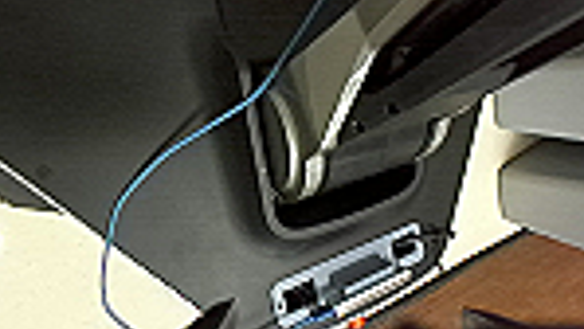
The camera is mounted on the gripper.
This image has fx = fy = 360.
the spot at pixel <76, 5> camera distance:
29.3 cm.
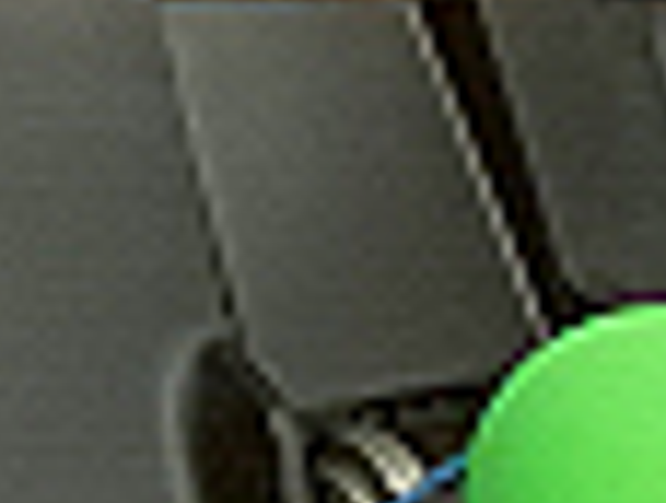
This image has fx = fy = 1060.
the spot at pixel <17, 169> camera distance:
44.9 cm.
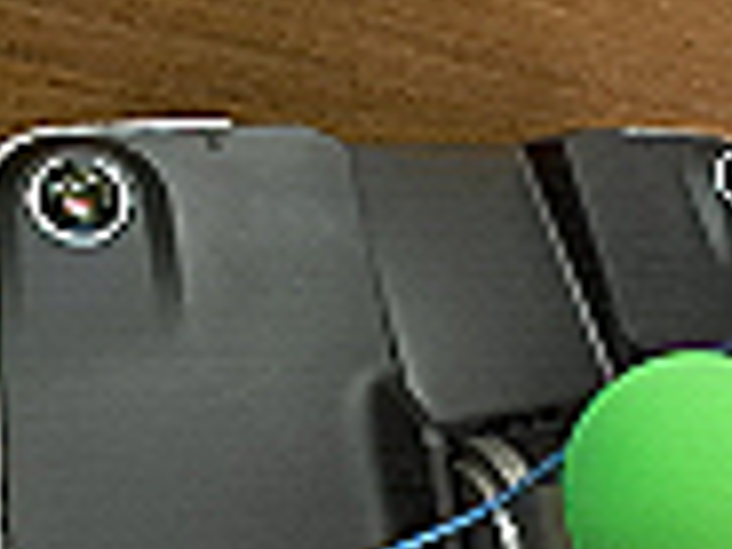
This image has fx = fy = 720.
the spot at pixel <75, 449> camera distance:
40.7 cm.
